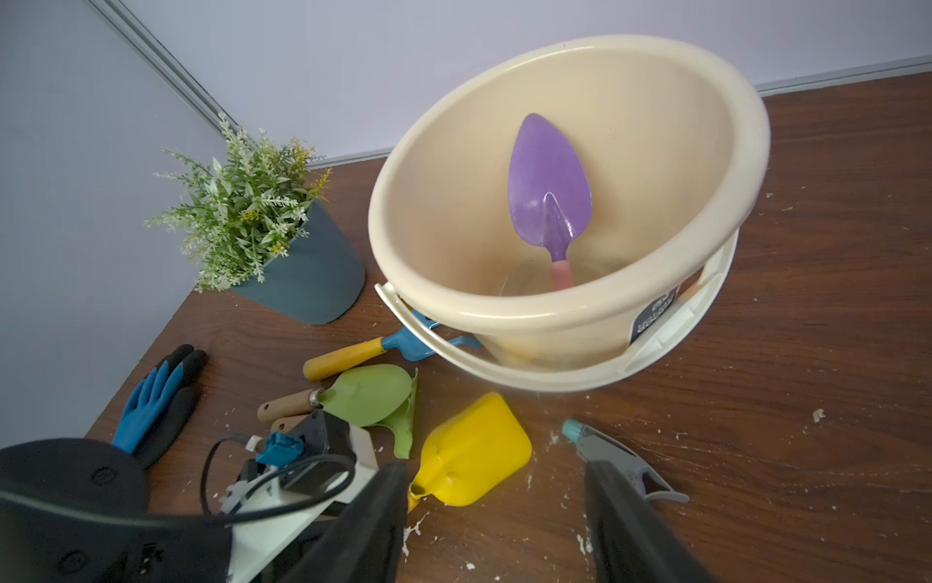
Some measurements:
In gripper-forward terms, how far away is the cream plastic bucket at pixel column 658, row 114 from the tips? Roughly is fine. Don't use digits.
Eighteen centimetres.
